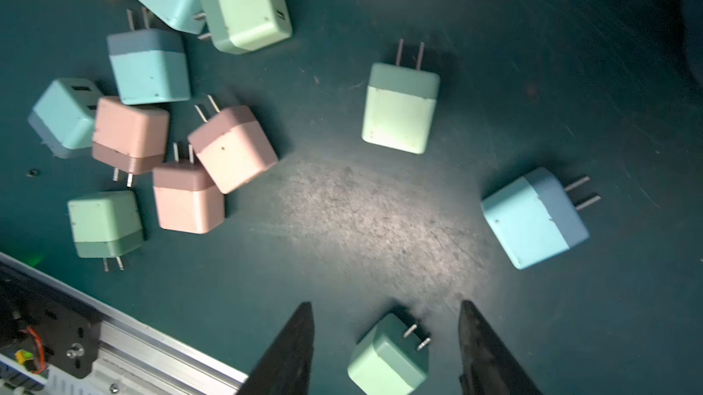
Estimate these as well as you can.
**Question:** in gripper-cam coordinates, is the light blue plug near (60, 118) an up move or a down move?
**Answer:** up

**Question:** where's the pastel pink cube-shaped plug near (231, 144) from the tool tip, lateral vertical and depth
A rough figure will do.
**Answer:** 106 millimetres left / 6 millimetres up / 121 millimetres forward

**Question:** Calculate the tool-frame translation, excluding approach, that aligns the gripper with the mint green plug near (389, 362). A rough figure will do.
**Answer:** 2 millimetres right / 119 millimetres down

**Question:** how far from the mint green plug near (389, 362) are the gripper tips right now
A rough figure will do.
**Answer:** about 134 millimetres

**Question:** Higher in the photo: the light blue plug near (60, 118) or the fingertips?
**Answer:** the light blue plug near (60, 118)

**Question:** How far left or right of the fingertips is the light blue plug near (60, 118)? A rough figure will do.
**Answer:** 244 millimetres left

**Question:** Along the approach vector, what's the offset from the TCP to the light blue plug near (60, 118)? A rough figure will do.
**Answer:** about 146 millimetres

